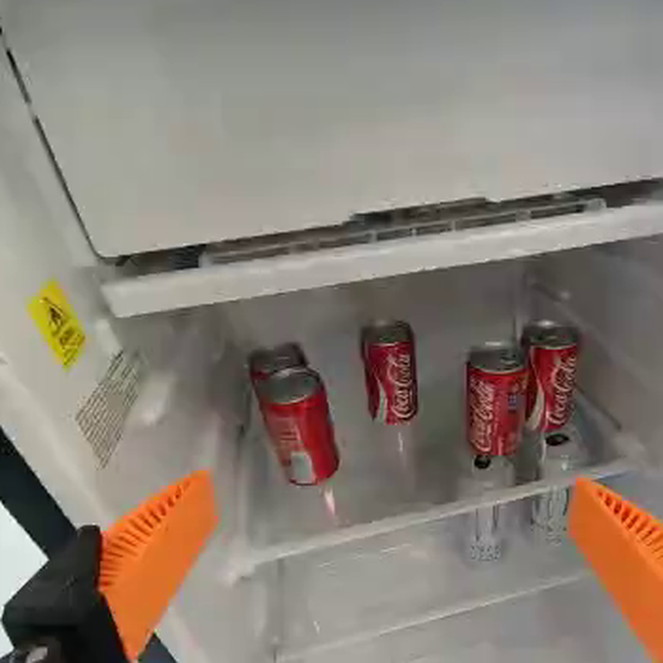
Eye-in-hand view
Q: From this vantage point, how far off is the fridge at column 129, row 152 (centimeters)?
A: 19.9 cm.
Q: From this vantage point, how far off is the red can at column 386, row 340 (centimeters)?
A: 45.4 cm.
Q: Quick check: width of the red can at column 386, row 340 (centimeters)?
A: 5.2 cm.
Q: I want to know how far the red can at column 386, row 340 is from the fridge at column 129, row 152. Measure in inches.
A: 11.1 in.
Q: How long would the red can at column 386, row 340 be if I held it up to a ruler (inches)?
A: 4.5 in.
